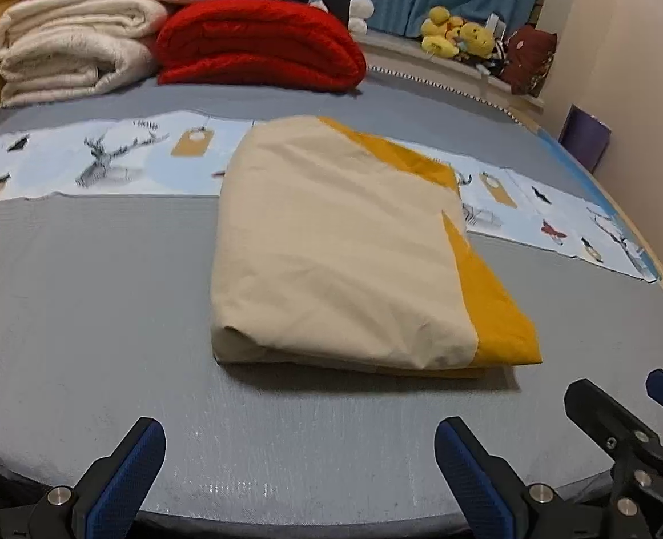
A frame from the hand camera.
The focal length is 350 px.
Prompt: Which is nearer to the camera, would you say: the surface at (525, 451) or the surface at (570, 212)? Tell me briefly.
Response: It's the surface at (525, 451).

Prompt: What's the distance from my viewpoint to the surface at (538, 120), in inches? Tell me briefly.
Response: Depth: 55.7 inches.

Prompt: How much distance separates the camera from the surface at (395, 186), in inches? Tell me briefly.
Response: Maybe 17.2 inches.

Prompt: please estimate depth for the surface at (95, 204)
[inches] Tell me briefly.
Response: Looks like 16.3 inches.

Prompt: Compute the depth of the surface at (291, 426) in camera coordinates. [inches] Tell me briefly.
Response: Close to 10.3 inches.

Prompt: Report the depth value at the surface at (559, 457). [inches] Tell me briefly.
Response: Estimated at 11.0 inches.

